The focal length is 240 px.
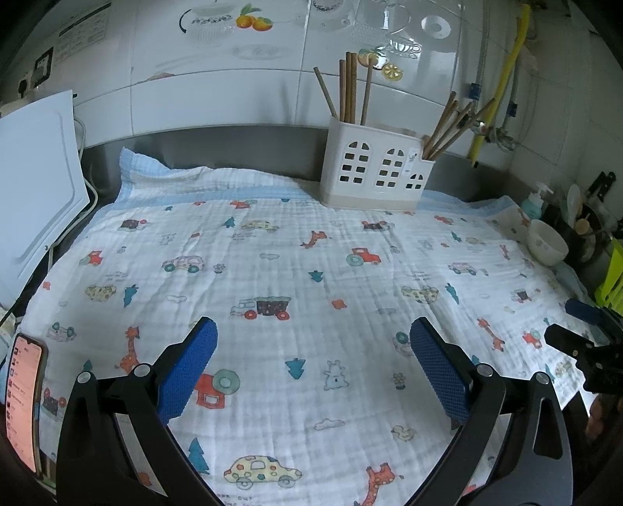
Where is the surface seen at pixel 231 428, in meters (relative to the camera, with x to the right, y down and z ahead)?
(-0.058, 0.125, 0.128)

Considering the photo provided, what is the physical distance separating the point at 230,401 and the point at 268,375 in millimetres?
38

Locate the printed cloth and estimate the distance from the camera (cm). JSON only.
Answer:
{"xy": [272, 272], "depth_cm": 25.7}

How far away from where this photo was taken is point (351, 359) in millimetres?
188

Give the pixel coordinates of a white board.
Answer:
(35, 191)

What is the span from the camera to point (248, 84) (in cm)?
33.5

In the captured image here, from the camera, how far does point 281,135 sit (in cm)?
39.6

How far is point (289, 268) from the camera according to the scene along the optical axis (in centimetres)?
26.5

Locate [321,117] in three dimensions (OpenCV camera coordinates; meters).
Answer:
(0.015, -0.251, 0.400)

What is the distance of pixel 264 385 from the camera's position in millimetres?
160

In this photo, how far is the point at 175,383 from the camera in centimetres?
6.4

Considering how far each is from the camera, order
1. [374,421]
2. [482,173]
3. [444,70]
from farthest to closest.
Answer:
[482,173], [444,70], [374,421]

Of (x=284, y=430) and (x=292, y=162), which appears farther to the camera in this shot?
(x=292, y=162)

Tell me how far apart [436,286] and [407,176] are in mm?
202

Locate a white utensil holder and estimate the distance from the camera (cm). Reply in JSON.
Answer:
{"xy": [375, 169], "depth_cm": 35.3}

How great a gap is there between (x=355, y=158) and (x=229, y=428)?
1.180ft

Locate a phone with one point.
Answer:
(23, 396)

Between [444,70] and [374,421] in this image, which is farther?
[444,70]

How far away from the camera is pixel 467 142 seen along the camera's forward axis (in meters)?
0.466

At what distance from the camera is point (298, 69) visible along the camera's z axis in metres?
0.333

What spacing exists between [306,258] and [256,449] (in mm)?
209
